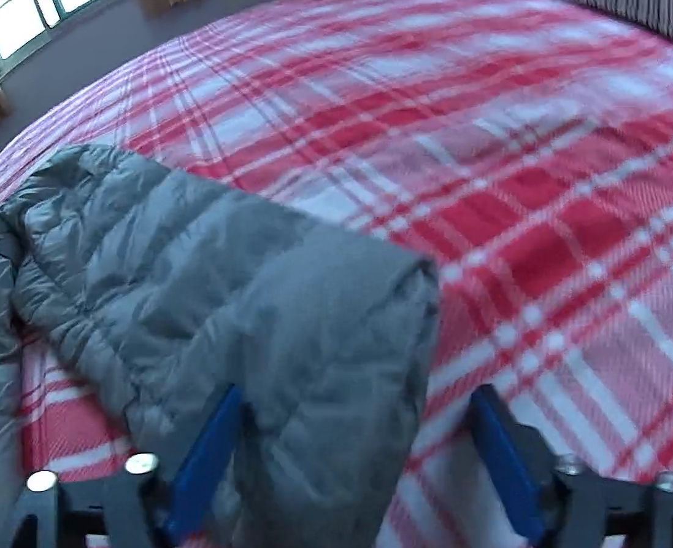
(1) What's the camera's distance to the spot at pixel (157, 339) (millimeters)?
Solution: 143mm
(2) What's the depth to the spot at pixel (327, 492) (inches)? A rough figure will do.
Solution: 3in
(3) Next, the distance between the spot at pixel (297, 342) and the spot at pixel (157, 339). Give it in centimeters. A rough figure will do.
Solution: 7cm
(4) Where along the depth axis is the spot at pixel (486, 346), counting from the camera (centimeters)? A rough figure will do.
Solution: 12cm
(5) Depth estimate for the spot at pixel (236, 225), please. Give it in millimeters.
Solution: 184mm
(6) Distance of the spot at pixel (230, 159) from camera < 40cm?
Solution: Yep
